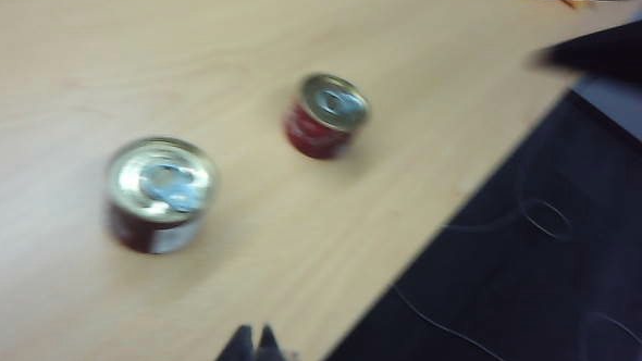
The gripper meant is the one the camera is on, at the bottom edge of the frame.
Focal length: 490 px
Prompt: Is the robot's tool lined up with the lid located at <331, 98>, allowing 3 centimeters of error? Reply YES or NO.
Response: NO

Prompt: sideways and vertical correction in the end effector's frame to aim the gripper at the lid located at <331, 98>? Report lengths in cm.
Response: right 2.7 and down 6.1

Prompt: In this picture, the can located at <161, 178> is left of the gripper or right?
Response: left

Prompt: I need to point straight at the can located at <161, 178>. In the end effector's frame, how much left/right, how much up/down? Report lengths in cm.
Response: left 6.7 and down 6.2

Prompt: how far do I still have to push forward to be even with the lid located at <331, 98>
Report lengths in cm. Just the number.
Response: 26.2

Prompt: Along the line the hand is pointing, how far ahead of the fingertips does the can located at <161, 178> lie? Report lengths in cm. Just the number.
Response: 15.6

